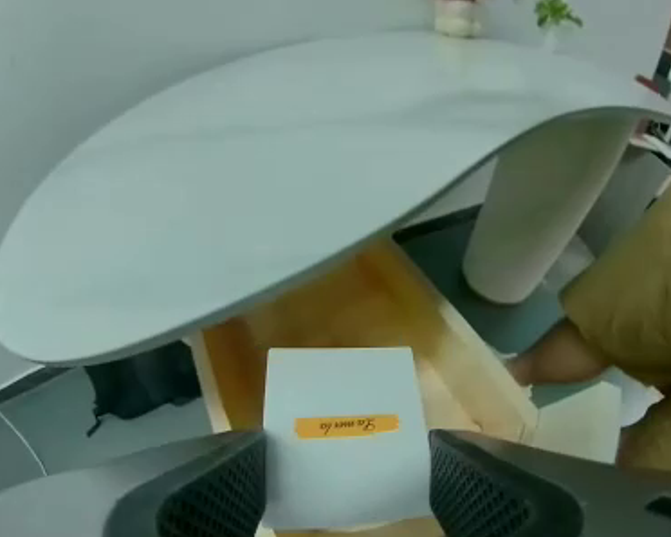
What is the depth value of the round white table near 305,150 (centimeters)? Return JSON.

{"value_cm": 15.2}

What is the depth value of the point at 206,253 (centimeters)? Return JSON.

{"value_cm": 10.9}

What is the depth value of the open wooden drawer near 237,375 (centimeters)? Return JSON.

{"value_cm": 26.6}

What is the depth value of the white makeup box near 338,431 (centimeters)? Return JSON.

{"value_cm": 8.7}

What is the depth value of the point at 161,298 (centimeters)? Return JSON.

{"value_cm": 9.7}

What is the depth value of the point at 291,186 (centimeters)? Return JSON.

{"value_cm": 13.0}

